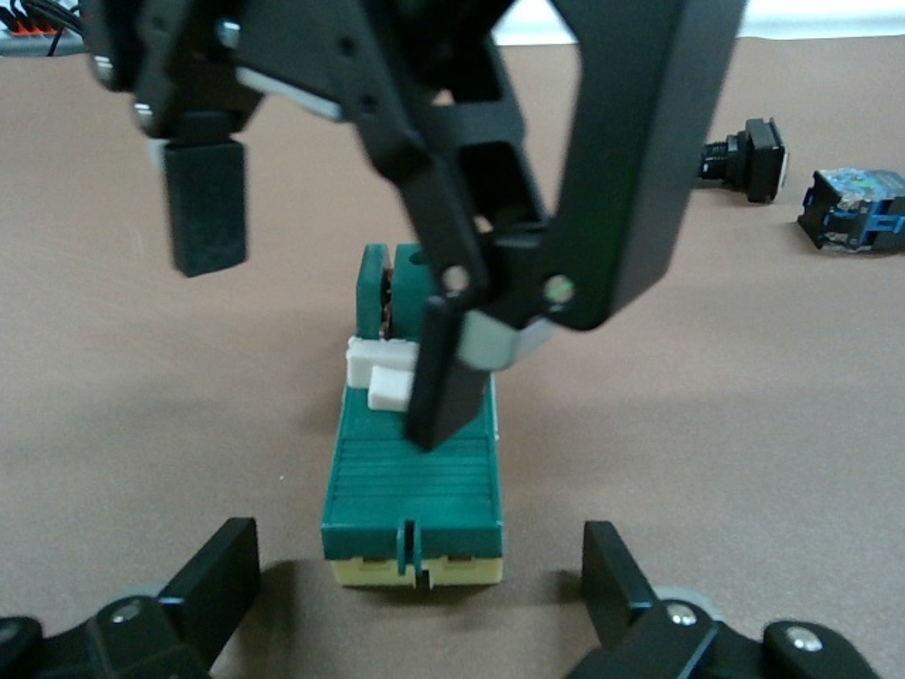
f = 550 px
In the wrist camera, up or down from the end effector centerline, how far is the handle at column 379, row 371? Give it in centimeters. 5.7 cm up.
Please give the horizontal and the vertical move that line up the jaws with the switch at column 413, row 460. Give it in centimeters. 0.1 cm left, then 3.5 cm up.
How far apart sideways are the gripper tips and the handle at column 379, row 371, and in what direction? Give it in centimeters. 1.0 cm left.
